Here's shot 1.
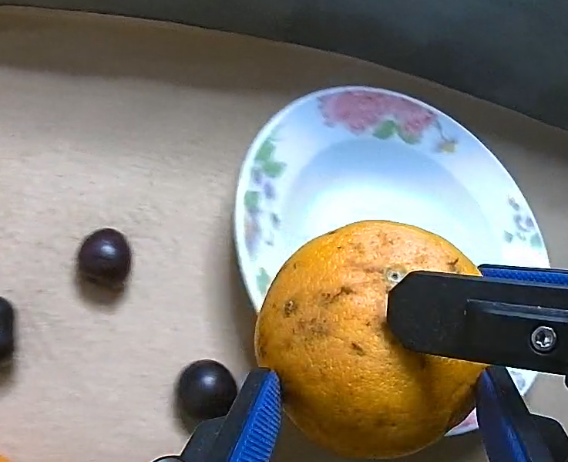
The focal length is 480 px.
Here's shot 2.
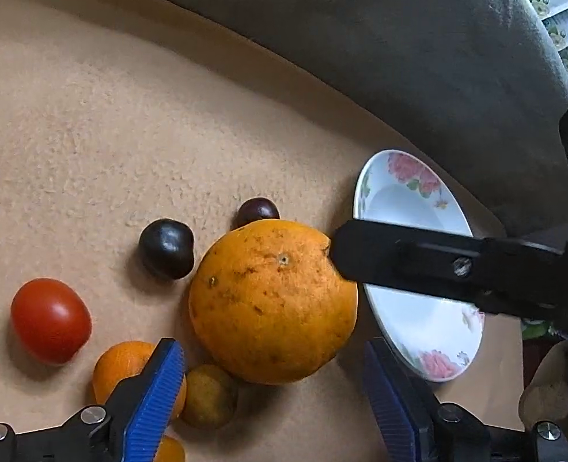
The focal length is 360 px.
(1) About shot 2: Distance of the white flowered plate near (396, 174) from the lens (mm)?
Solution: 269 millimetres.
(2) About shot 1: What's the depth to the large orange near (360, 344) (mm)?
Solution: 110 millimetres.
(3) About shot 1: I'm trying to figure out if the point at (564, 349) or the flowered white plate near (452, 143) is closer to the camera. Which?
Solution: The point at (564, 349).
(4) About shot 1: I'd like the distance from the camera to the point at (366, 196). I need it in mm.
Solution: 245 millimetres.
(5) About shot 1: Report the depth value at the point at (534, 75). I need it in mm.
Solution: 287 millimetres.
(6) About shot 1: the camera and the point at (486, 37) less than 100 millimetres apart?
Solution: No.
